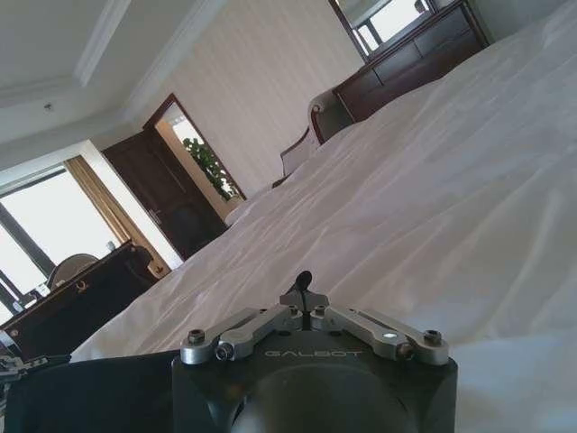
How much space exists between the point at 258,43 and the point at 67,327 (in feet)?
10.471

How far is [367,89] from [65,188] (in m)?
4.166

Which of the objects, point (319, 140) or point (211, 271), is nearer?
point (211, 271)

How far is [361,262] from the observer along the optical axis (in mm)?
352

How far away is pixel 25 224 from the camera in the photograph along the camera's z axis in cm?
431.8

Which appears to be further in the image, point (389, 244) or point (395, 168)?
point (395, 168)

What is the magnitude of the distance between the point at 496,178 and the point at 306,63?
138.35 inches

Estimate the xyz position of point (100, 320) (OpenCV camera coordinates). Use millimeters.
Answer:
(-1622, 894, 3097)

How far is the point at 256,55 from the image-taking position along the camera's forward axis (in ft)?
12.181

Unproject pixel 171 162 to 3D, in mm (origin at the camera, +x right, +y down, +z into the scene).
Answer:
(-1629, -819, 5104)

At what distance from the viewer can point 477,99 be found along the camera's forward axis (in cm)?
60.4

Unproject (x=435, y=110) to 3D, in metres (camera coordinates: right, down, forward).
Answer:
(0.325, -0.235, 0.759)

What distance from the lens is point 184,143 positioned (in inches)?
210.62

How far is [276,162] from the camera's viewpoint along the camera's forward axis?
427.0 cm

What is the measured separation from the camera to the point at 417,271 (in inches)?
11.14

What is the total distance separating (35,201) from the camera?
4477mm

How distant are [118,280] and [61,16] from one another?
2.298 m

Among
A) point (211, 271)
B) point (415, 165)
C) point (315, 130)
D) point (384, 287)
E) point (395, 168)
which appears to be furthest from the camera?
point (315, 130)

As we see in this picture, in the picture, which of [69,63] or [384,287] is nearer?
[384,287]

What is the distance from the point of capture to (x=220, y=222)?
17.530 ft

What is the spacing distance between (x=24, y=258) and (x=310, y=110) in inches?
148.60

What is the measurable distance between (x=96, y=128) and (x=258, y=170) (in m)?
2.215

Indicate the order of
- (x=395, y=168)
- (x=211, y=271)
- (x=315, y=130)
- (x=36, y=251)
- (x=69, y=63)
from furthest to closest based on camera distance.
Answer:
1. (x=36, y=251)
2. (x=69, y=63)
3. (x=315, y=130)
4. (x=211, y=271)
5. (x=395, y=168)
